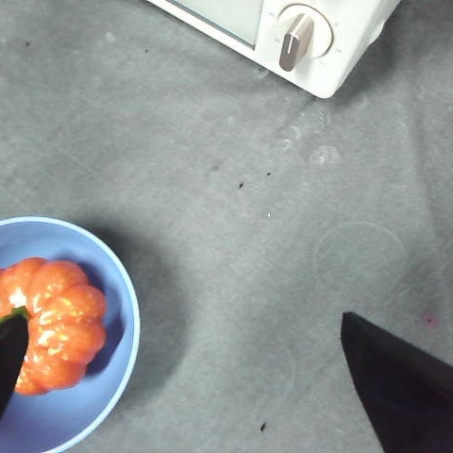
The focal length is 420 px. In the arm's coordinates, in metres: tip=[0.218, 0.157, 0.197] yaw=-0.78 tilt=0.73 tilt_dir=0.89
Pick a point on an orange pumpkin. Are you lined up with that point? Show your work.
Orange pumpkin: pixel (64, 307)
Where the gripper would land if lowered vertically: (205, 358)
Gap right in the picture ~ -0.077 m
Gap up in the picture ~ 0.024 m
Picture right, in the arm's axes = (cos(yaw), sin(yaw)) = (cos(-0.78), sin(-0.78)) = (0.711, -0.703)
Picture up, in the arm's axes = (-sin(yaw), cos(yaw)) = (0.703, 0.711)
Move = gap right * picture right + gap up * picture up = -0.077 * (0.711, -0.703) + 0.024 * (0.703, 0.711) = (-0.038, 0.071) m
New position = tip + move = (0.218, 0.157) + (-0.038, 0.071) = (0.180, 0.228) m
Distance to move = sqrt((-0.038)**2 + 0.071**2) = 0.081 m
Lined up (within 0.02 m)? 0.081 >= 0.02, so no
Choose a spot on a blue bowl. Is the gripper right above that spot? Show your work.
Blue bowl: pixel (49, 422)
Where the gripper would land if lowered vertically: (205, 358)
Gap right in the picture ~ -0.091 m
Gap up in the picture ~ -0.038 m
Picture right, in the arm's axes = (cos(yaw), sin(yaw)) = (cos(-0.78), sin(-0.78)) = (0.711, -0.703)
Picture up, in the arm's axes = (-sin(yaw), cos(yaw)) = (0.703, 0.711)
Move = gap right * picture right + gap up * picture up = -0.091 * (0.711, -0.703) + (-0.038) * (0.703, 0.711) = (-0.091, 0.037) m
New position = tip + move = (0.218, 0.157) + (-0.091, 0.037) = (0.127, 0.194) m
Distance to move = sqrt((-0.091)**2 + 0.037**2) = 0.098 m
Lined up (within 0.02 m)? 0.098 >= 0.02, so no
